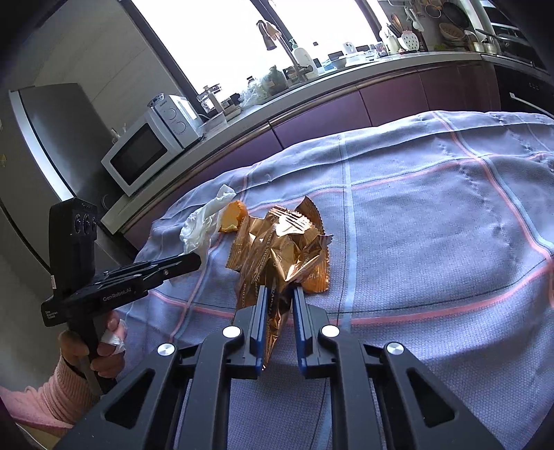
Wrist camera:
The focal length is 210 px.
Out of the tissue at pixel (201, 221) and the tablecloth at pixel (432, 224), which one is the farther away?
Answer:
The tissue
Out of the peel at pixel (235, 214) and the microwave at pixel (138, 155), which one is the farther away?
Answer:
The microwave
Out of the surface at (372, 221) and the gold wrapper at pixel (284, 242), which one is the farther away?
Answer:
The surface at (372, 221)
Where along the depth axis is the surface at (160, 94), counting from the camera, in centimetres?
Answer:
Around 65.1 centimetres
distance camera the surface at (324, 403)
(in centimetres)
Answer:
Around 9.4 centimetres
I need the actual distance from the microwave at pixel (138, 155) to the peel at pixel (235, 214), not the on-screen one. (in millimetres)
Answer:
Around 790 millimetres
